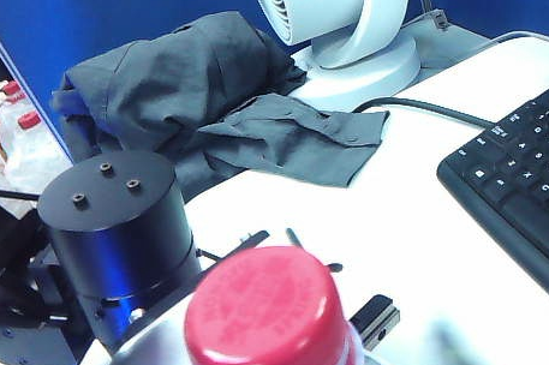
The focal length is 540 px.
How far do the fingertips need to slide left or right to match up with the cap seen at <267, 318>?

To be in line with the cap seen at <267, 318>, the fingertips should slide 8 mm to the left.

How far ahead of your fingertips is the cap seen at <267, 318>, counting only the way the gripper faces?

In the pointing direction, the distance still to close between the jaws and the cap seen at <267, 318> is 9 mm.

